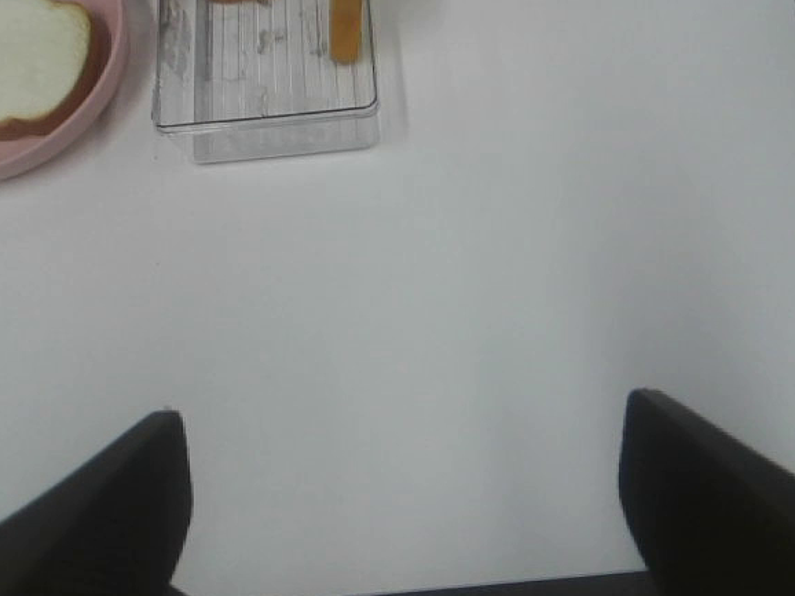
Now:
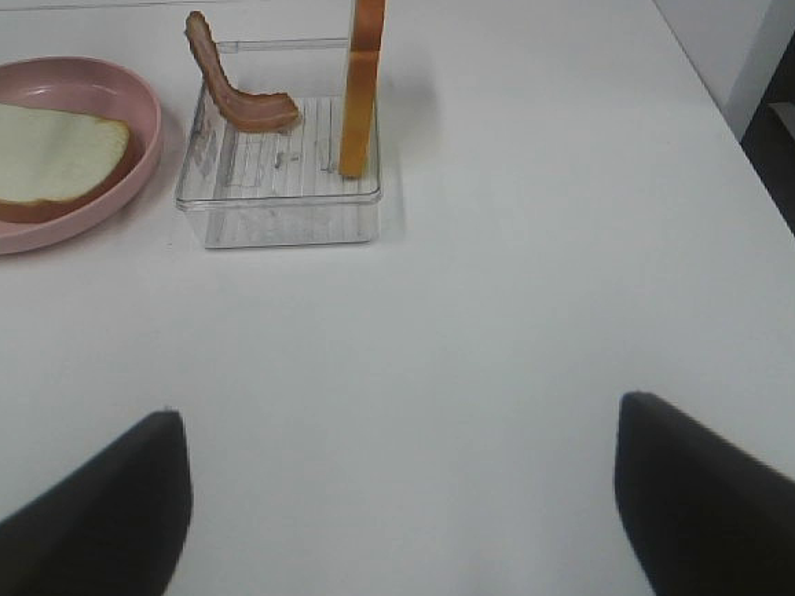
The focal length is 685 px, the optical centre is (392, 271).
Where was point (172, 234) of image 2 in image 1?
[157, 146]
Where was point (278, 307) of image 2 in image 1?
[279, 232]
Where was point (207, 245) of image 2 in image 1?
[195, 161]
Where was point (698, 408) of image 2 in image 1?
[709, 329]
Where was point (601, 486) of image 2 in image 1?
[607, 415]
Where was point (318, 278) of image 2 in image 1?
[318, 195]
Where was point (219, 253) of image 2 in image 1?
[209, 168]
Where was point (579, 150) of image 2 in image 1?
[605, 10]
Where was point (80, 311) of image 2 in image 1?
[76, 244]
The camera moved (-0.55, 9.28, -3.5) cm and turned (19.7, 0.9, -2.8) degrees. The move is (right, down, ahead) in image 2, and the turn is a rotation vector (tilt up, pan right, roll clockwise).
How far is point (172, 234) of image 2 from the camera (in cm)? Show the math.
Match in image 1: (157, 146)
Lens distortion: small
Without the rotation = (157, 146) rotated by (-19.7, -0.9, 2.8) degrees = (147, 372)
Parallax in y = 372 - 234 = 138 px
Pixels from centre = 372 - 271 = 101 px
Depth = (focal length * move down - pixels from centre * move ahead) / parallax = (685 * 9.28 - 101 * (-3.5)) / 138 = (6356.8 - (-353.5)) / 138 = 6710.3 / 138 = 48.6 cm
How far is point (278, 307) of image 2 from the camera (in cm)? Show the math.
Match in image 1: (279, 232)
Lens distortion: small
Without the rotation = (279, 232) rotated by (-19.7, -0.9, 2.8) degrees = (259, 467)
Parallax in y = 467 - 307 = 160 px
Pixels from centre = 467 - 271 = 196 px
Depth = (focal length * move down - pixels from centre * move ahead) / parallax = (685 * 9.28 - 196 * (-3.5)) / 160 = (6356.8 - (-686)) / 160 = 7042.8 / 160 = 44.0 cm
